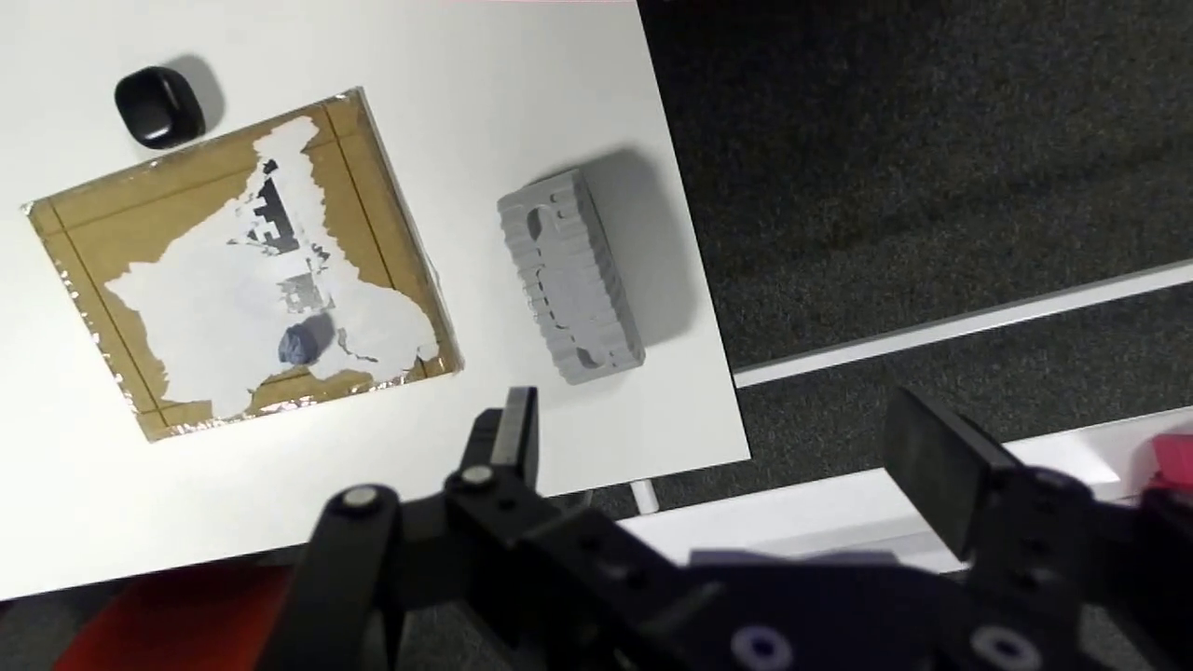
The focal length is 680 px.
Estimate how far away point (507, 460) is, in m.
0.124
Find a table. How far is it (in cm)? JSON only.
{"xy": [486, 85], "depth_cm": 43.1}
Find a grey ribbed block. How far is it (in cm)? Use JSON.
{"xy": [571, 279], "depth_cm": 40.7}
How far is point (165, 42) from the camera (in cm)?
44.8
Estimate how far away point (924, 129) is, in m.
1.088
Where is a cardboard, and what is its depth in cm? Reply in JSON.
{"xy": [238, 280], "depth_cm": 49.5}
